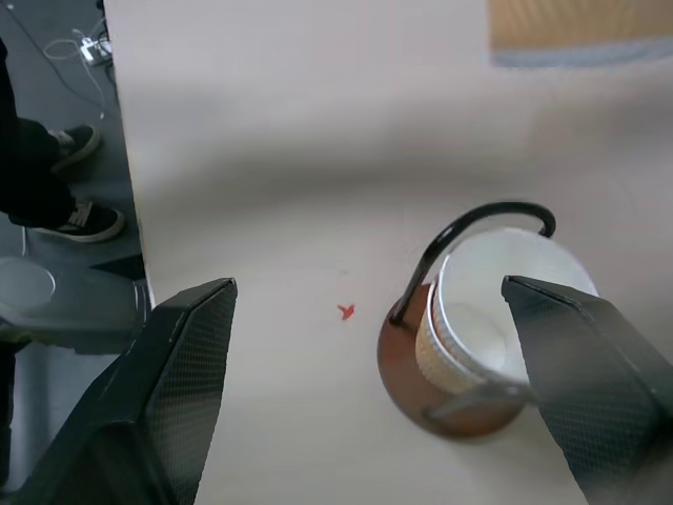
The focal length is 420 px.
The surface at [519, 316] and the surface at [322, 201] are 26 cm apart.
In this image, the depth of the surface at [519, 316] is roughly 10 cm.
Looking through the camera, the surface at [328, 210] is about 34 cm away.
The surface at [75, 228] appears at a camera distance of 109 cm.
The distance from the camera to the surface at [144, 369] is 6 cm.
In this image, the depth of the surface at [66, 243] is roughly 115 cm.
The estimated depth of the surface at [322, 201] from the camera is 34 cm.
